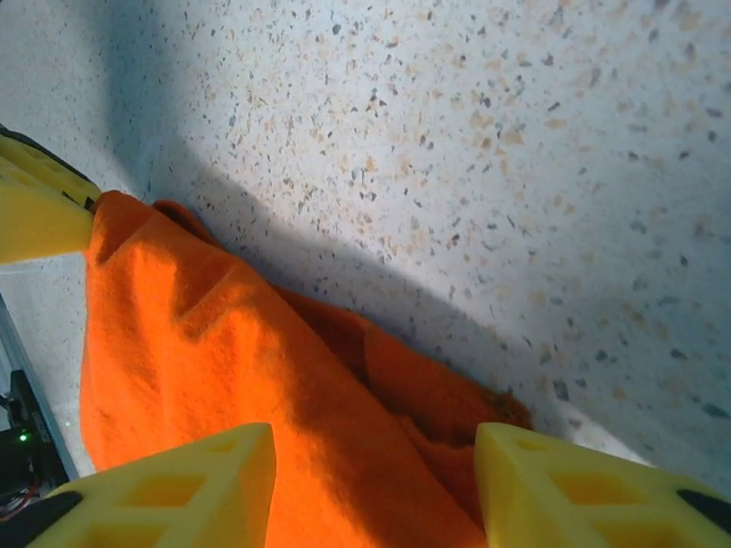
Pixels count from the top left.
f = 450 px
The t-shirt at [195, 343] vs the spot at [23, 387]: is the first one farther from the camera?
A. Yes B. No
B

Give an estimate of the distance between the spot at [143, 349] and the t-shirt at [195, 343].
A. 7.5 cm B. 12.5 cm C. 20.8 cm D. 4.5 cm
D

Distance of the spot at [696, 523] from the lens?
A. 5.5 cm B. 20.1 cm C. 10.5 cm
A

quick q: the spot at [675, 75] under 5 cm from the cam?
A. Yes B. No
B

